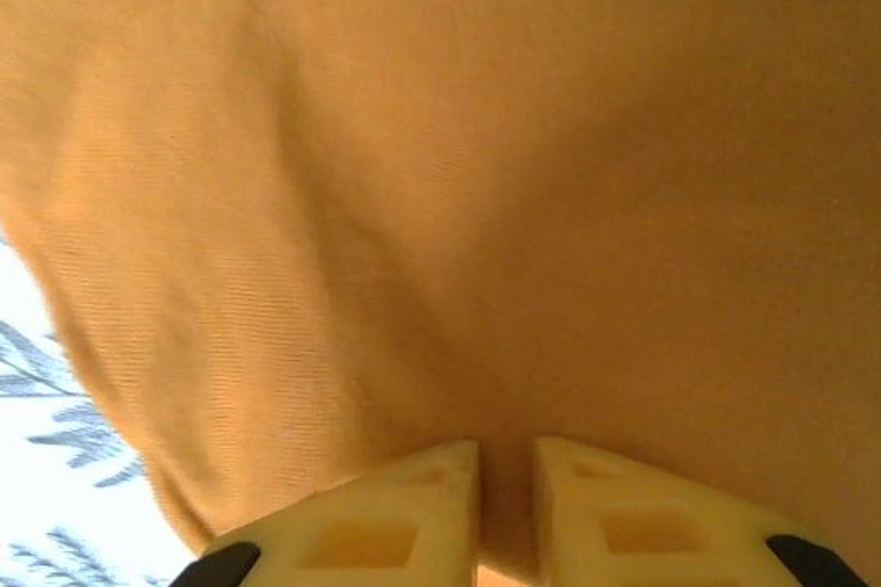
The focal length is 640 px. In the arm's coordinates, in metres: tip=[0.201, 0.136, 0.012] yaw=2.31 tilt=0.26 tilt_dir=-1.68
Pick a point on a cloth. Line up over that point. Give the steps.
Cloth: pixel (389, 144)
Going straight down, the gripper lands at: (509, 468)
Gap right in the picture ≈ -0.016 m
Gap up in the picture ≈ 0.047 m
Picture right, in the arm's axes = (cos(yaw), sin(yaw)) = (cos(2.31), sin(2.31)) = (-0.674, 0.739)
Picture up, in the arm's axes = (-sin(yaw), cos(yaw)) = (-0.739, -0.674)
Move = gap right × picture right + gap up × picture up = -0.016 × (-0.674, 0.739) + 0.047 × (-0.739, -0.674) = (-0.024, -0.044) m
New position = tip + move = (0.201, 0.136) + (-0.024, -0.044) = (0.177, 0.092) m
Distance to move = √((-0.024)² + (-0.044)²) = 0.050 m
Lined up before moving (within 0.02 m)? 0.050 ≥ 0.02, so no
